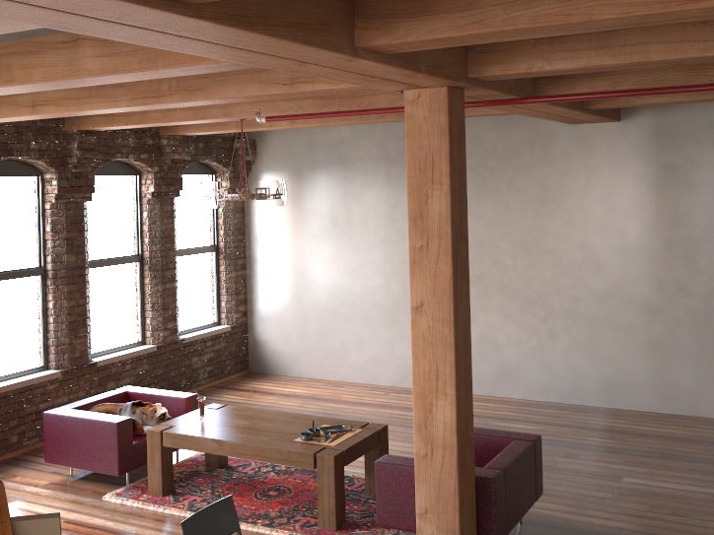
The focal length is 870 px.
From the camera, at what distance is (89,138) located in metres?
8.80

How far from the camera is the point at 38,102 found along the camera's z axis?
6861 mm

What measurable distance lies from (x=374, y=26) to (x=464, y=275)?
84.0 inches

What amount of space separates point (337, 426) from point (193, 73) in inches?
137

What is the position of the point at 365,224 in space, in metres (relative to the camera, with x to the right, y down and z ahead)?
(0.10, -0.54, 10.86)

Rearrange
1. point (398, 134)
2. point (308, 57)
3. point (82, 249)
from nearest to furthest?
point (308, 57)
point (82, 249)
point (398, 134)

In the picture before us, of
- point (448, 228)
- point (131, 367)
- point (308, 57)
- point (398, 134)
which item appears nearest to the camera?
point (308, 57)

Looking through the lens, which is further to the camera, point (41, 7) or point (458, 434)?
point (458, 434)

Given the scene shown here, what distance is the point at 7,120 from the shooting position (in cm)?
730

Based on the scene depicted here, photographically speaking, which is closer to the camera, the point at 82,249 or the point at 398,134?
the point at 82,249

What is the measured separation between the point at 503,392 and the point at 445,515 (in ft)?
15.9

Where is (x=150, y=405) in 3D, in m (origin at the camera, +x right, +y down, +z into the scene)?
(-1.82, 1.21, 7.80)

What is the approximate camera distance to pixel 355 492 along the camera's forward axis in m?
7.23

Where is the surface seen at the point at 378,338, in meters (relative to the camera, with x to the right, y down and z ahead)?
(0.26, 0.87, 10.94)

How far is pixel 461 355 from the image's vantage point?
5503mm

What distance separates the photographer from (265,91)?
5862 millimetres

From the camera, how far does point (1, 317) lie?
842 centimetres

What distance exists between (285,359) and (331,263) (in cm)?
147

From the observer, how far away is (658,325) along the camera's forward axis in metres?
9.39

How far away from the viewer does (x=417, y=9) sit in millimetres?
3741

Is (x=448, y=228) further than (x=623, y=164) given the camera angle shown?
No

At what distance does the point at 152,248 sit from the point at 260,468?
11.1ft

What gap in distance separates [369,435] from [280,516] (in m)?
0.89
